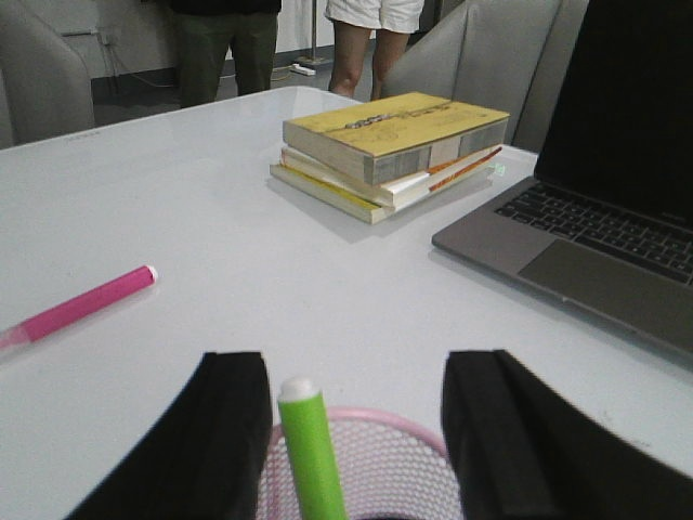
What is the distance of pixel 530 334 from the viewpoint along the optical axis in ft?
1.286

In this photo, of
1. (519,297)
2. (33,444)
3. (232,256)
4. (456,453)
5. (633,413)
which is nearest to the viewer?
(456,453)

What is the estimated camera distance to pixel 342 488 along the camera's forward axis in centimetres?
20.4

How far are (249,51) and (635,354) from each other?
1796 millimetres

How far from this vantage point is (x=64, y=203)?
1.723ft

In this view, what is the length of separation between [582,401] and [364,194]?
269mm

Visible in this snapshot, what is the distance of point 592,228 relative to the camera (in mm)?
514

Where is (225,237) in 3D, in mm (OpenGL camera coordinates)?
(-107, 9, -484)

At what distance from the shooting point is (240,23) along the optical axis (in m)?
1.836

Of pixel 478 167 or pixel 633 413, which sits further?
pixel 478 167

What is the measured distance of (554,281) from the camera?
0.434 metres

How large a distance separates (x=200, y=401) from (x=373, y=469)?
0.391ft

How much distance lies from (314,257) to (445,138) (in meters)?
0.189

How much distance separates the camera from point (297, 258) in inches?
18.20

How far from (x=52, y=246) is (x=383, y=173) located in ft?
0.974

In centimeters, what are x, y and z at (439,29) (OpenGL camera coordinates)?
(17.6, 40.0, -98.6)

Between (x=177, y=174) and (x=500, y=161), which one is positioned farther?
(x=500, y=161)

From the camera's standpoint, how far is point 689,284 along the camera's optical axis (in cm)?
44.1

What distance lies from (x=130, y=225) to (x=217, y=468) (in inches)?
17.75

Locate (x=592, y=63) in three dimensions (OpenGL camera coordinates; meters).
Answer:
(0.254, 0.187, -0.547)

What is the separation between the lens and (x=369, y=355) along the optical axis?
364mm

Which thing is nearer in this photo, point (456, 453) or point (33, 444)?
point (456, 453)

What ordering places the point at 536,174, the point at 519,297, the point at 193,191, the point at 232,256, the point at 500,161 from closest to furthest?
the point at 519,297 → the point at 232,256 → the point at 193,191 → the point at 536,174 → the point at 500,161
